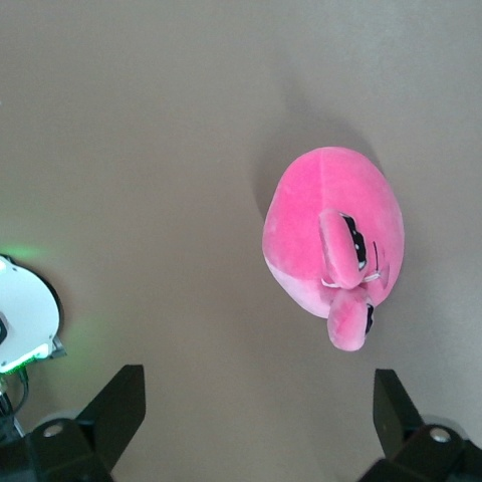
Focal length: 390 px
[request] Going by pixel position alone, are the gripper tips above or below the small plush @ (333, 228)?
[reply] In the picture, the gripper tips are below the small plush @ (333, 228).
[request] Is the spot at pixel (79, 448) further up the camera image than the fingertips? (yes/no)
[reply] No.
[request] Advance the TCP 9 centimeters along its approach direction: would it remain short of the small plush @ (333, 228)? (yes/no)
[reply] yes
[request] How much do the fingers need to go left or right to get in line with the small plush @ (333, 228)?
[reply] 4.9 centimeters to the right, roughly.
